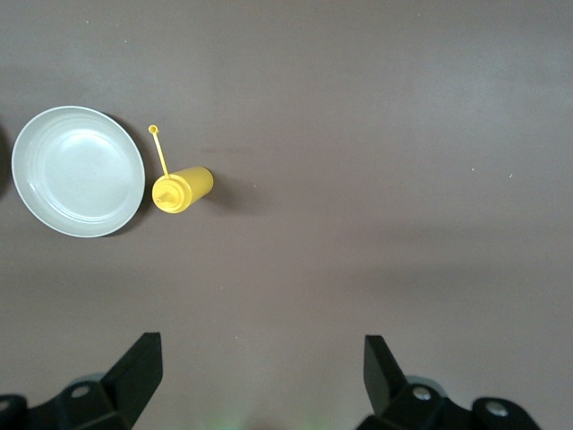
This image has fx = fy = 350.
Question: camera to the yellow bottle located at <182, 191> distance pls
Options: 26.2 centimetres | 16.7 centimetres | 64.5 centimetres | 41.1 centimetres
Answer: 41.1 centimetres

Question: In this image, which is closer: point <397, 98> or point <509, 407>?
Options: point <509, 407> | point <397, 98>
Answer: point <509, 407>

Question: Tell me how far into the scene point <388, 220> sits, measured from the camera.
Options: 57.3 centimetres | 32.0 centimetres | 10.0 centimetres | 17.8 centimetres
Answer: 57.3 centimetres

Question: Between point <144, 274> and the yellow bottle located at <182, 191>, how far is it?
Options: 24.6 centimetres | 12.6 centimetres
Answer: 24.6 centimetres

